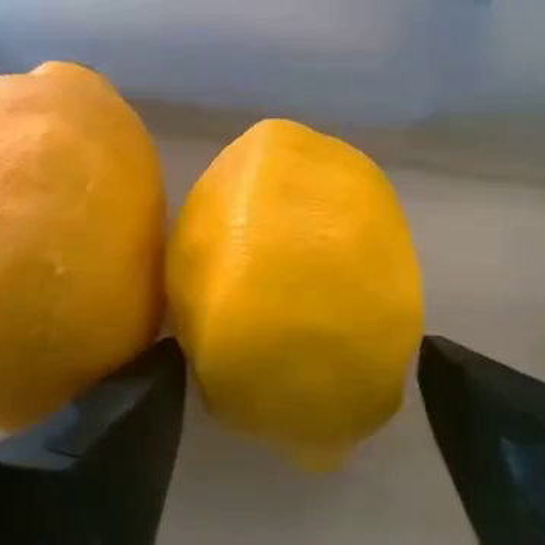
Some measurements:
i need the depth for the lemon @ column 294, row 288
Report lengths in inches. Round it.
3 inches
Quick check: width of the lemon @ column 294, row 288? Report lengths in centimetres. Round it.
5 centimetres
